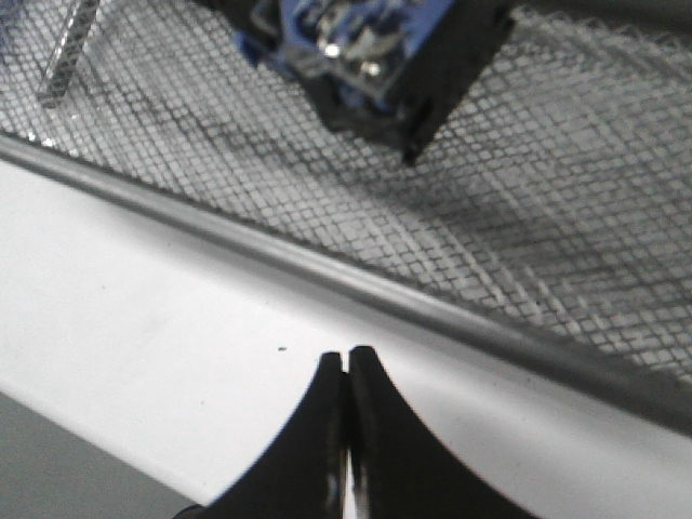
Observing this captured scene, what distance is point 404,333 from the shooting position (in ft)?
0.606

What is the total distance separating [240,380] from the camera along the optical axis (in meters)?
0.193

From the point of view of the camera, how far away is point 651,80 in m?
0.183

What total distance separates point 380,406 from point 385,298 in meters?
0.018

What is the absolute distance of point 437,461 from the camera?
0.234 feet

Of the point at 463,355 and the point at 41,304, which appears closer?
the point at 463,355

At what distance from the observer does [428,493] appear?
2.50 inches

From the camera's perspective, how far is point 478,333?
8.3 cm

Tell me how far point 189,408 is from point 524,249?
0.132 m

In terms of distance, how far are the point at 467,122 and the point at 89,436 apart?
183 mm

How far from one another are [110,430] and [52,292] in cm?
6.7

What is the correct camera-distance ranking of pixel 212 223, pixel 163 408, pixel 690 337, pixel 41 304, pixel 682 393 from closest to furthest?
pixel 682 393, pixel 212 223, pixel 690 337, pixel 163 408, pixel 41 304

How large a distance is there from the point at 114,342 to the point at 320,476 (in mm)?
167

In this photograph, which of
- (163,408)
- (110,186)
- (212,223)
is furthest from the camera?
(163,408)

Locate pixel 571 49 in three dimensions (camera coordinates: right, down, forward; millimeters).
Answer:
(81, -70, 190)

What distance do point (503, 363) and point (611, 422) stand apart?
0.035m

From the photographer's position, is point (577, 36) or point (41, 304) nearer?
point (577, 36)

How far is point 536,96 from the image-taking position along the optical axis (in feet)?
0.623

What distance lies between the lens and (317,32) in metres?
0.075

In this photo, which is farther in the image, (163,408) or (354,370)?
(163,408)

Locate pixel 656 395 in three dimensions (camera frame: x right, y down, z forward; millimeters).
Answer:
(44, 21, 76)

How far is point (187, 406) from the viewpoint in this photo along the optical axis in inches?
7.65

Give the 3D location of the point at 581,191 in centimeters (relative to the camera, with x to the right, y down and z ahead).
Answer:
(8.1, -1.9, 18.1)
